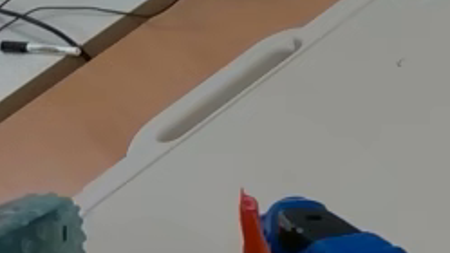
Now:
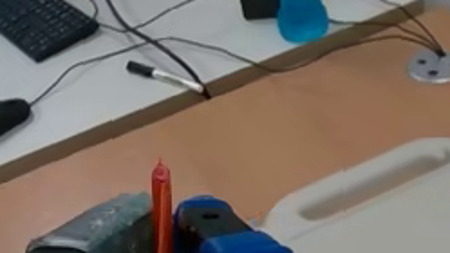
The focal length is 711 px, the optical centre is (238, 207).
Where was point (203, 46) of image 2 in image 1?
[72, 8]
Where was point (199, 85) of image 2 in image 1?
[76, 48]
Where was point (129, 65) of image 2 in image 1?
[2, 46]
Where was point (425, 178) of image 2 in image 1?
[276, 71]
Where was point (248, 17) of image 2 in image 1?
out of view
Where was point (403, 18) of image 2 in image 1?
out of view
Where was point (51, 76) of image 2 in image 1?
out of view
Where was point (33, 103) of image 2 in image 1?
out of view
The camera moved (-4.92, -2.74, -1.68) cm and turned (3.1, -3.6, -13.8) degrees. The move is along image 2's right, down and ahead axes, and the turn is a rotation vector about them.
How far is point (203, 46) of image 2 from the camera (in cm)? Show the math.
Same point in image 1: (72, 8)
Lens distortion: small
With the camera's turn undone = (72, 8) rotated by (-3.1, 3.6, 13.8) degrees = (166, 23)
Disparity in x = 166 - 203 = -37 px
Pixels from centre = 166 - 238 = -72 px
Depth = (focal length * move right - pixels from centre * move ahead) / disparity = (711 * (-4.92) - (-72) * (-1.68)) / (-37) = (-3498.12 - 120.96) / (-37) = -3619.08 / (-37) = 97.8 cm
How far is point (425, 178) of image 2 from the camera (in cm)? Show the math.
Same point in image 1: (276, 71)
Lens distortion: small
With the camera's turn undone = (276, 71) rotated by (-3.1, 3.6, 13.8) degrees = (347, 128)
Disparity in x = 347 - 425 = -78 px
Pixels from centre = 347 - 238 = 109 px
Depth = (focal length * move right - pixels from centre * move ahead) / disparity = (711 * (-4.92) - 109 * (-1.68)) / (-78) = (-3498.12 - (-183.12)) / (-78) = -3315 / (-78) = 42.5 cm
